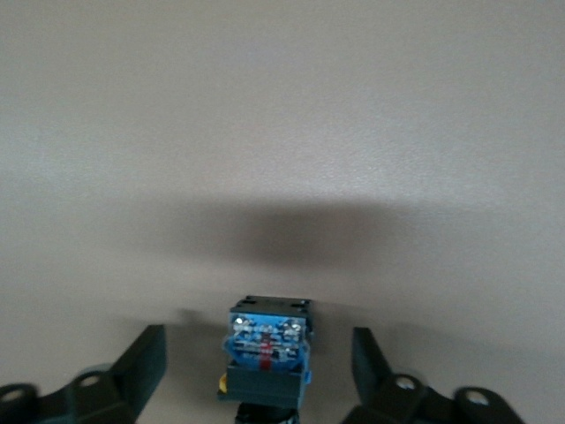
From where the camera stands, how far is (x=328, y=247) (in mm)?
163

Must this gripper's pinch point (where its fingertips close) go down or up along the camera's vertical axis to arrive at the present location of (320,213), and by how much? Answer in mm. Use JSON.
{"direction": "up", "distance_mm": 60}

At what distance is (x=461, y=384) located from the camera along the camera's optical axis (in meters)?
0.156

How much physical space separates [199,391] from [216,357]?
2.1 cm

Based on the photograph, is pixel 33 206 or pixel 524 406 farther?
pixel 33 206

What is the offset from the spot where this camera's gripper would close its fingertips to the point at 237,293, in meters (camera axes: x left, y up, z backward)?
(0.013, 0.020, -0.006)

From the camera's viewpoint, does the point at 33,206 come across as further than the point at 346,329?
Yes

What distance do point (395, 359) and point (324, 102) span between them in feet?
0.412

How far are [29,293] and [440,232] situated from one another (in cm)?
21.7

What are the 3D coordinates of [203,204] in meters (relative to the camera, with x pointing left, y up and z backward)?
(0.041, 0.004, -0.171)

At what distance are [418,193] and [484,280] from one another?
49 millimetres

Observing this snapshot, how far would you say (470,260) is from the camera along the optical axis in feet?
0.506

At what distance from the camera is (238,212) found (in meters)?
0.168

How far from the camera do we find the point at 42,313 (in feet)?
0.607

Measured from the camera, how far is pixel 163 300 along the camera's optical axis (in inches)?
6.90

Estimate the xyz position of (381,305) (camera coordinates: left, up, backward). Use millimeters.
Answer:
(-46, -43, -160)

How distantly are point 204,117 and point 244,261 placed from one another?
0.242 feet

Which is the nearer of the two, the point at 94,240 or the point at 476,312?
the point at 476,312

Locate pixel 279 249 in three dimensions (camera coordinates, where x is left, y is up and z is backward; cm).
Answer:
(0.3, -1.8, -16.6)

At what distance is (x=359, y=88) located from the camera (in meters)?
0.159

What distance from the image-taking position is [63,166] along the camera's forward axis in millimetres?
181

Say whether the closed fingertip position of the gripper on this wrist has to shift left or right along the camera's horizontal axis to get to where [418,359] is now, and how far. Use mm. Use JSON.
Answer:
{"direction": "right", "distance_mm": 73}

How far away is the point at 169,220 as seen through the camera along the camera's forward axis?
0.173 metres

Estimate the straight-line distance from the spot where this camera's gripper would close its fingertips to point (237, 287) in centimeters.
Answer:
2.7

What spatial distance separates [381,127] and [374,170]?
0.065 feet
